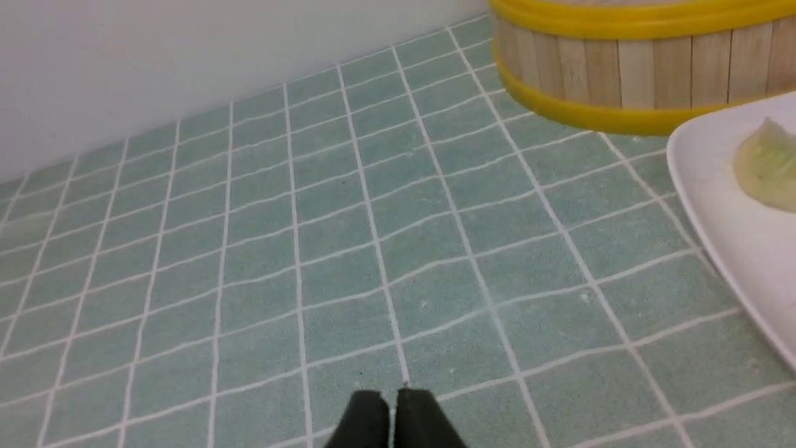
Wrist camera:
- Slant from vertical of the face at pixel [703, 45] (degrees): 2
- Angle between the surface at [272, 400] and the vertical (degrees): 90
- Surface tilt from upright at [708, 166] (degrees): 66
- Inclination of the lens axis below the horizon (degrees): 37
